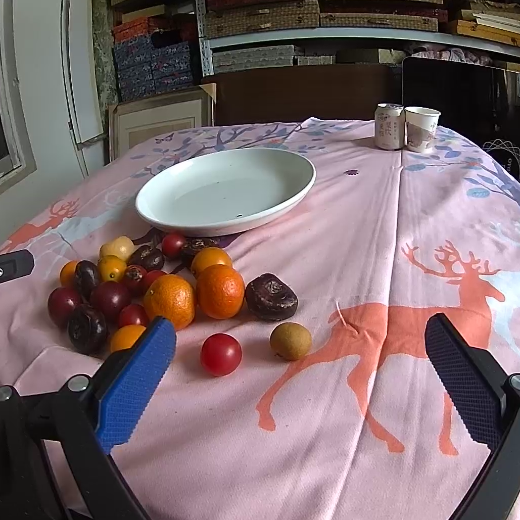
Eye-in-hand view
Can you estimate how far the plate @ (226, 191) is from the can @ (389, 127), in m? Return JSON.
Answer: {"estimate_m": 0.353}
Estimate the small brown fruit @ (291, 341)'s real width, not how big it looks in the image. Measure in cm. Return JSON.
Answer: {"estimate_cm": 3.0}
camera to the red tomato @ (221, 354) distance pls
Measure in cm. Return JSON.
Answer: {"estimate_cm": 19.4}
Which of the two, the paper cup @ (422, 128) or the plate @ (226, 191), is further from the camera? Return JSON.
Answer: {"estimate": "paper cup"}
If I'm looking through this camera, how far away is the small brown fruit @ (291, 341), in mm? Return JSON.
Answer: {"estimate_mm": 205}
